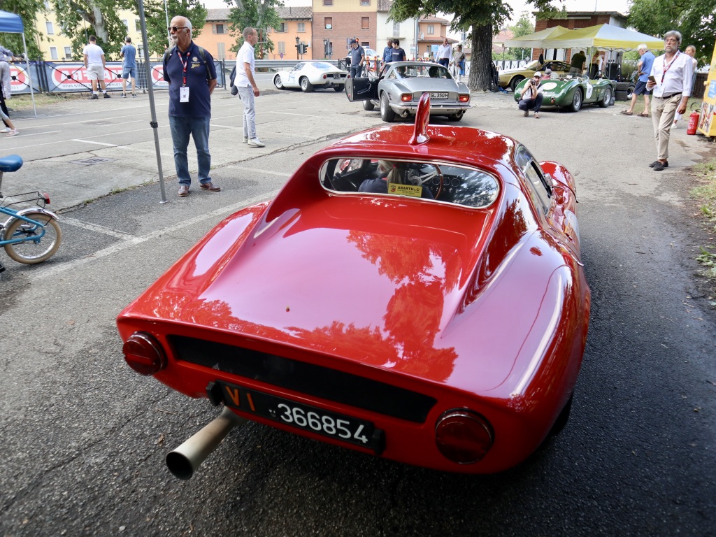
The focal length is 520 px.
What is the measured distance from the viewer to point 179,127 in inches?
245

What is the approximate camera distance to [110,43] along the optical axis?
33188 millimetres

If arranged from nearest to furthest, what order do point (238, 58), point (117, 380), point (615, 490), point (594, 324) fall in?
point (615, 490)
point (117, 380)
point (594, 324)
point (238, 58)

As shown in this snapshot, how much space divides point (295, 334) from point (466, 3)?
20.5m

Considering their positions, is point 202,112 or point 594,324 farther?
point 202,112

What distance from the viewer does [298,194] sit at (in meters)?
2.76

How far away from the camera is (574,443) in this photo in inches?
93.7

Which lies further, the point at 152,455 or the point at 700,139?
the point at 700,139

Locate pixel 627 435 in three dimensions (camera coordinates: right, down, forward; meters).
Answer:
(1.25, 0.77, 2.42)

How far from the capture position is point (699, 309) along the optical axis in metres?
3.68

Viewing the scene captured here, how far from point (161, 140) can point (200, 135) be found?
435cm

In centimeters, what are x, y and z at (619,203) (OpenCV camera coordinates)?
(319, -80, 641)

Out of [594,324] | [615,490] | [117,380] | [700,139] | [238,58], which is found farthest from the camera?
[700,139]

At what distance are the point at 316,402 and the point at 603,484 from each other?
126cm

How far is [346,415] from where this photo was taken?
179 centimetres

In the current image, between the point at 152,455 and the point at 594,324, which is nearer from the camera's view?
the point at 152,455

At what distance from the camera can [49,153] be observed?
29.0 ft

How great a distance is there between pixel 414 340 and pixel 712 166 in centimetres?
846

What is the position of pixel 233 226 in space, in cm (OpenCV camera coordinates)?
(-66, -22, 279)

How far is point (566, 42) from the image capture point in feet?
75.1

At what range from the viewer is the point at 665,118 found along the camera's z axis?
25.6 ft

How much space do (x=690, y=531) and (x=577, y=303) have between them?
0.90m

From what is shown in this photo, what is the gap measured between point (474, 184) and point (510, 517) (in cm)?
157
